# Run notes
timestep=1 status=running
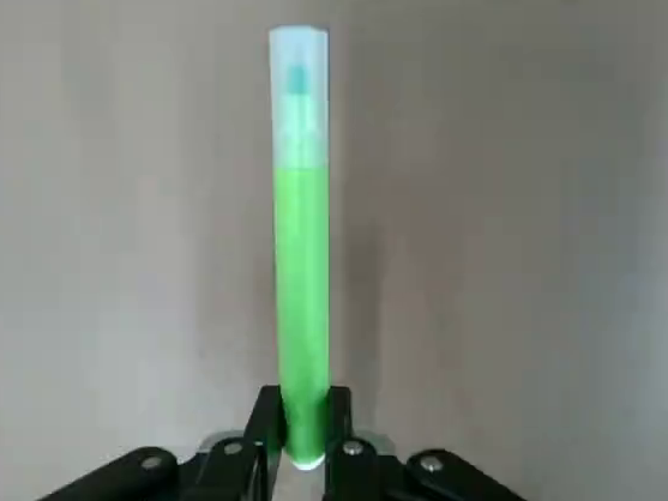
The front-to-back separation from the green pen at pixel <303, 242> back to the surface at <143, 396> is 107 millimetres.
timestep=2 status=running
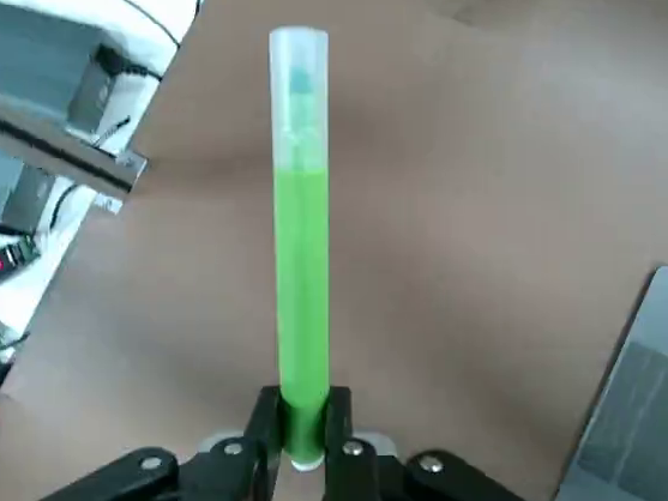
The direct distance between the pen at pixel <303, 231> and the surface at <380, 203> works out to 404 millimetres.
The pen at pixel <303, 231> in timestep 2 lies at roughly 127 millimetres from the camera.
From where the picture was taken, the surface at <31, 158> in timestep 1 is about 220 millimetres away.
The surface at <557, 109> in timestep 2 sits 510 millimetres from the camera.
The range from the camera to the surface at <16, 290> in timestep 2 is 579 millimetres.
